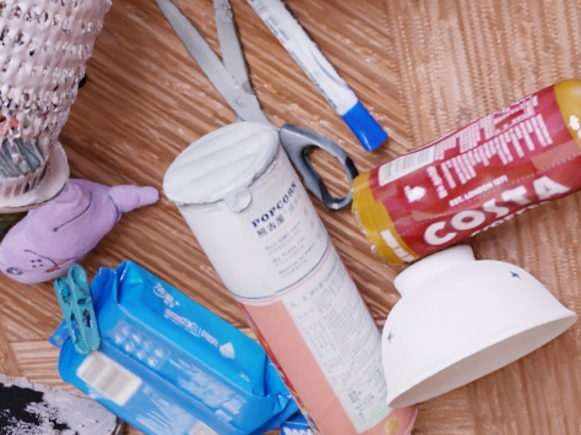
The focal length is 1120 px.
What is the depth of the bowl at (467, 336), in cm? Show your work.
Edges: (387, 398), (575, 313)
Actual size ≈ 11.9 cm
Size in the image = √((575 - 387)² + (398 - 313)²) = 206 px
Depth = focal length × actual size / size in the image = 1120 × 11.9 / 206 = 64.7 cm
